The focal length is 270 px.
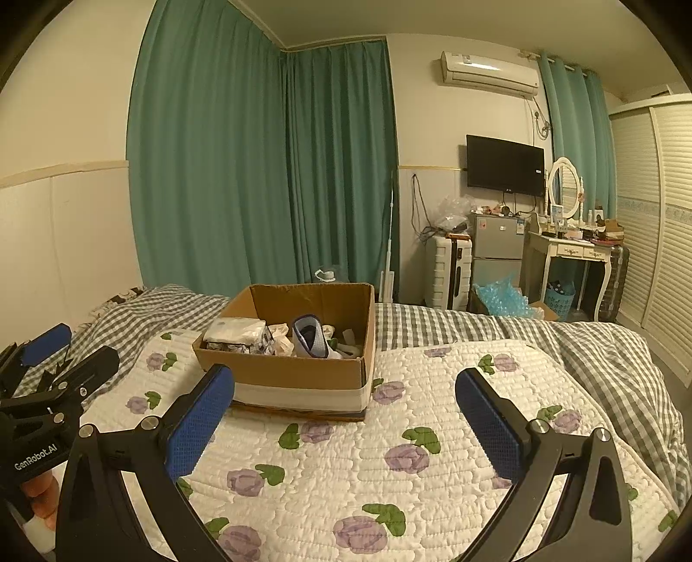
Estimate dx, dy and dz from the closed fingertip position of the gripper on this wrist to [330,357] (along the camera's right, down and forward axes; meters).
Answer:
(-0.017, 0.038, 0.155)

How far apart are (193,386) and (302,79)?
248.9 centimetres

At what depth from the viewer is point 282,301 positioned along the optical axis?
0.450 metres

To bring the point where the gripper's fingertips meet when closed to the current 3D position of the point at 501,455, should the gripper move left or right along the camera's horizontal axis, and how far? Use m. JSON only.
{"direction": "right", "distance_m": 0.048}

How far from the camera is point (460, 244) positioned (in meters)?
1.623

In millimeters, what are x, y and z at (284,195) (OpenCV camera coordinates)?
(-491, -768, 2043)

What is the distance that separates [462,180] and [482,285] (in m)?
0.846

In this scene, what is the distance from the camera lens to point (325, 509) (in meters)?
0.181

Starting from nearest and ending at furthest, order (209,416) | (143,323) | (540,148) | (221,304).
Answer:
(209,416)
(143,323)
(221,304)
(540,148)

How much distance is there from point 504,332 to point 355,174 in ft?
6.241

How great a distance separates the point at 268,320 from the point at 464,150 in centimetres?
204.6

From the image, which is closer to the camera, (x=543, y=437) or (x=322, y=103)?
(x=543, y=437)

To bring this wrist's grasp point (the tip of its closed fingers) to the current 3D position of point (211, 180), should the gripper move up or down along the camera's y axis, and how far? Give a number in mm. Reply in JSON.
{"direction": "up", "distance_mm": 602}

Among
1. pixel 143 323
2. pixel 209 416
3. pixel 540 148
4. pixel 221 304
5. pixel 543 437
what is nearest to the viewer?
pixel 543 437

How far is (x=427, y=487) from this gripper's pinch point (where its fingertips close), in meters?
0.188

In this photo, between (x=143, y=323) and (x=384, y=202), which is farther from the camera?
(x=384, y=202)

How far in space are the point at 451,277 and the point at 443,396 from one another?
1.537 m

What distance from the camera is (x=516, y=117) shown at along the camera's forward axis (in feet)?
5.034

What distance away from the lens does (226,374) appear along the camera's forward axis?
0.324 feet

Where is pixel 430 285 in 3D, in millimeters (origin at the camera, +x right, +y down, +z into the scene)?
(635, -29, 1912)

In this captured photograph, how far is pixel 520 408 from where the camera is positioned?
268mm

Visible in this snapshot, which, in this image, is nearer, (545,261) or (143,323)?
(143,323)

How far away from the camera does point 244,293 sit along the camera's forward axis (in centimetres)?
42.3

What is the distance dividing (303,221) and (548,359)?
2.115 meters

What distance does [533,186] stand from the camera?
165.6cm

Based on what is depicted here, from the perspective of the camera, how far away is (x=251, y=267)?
1.632 m

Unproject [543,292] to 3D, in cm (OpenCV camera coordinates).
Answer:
(148.4, 2.6, 159.2)
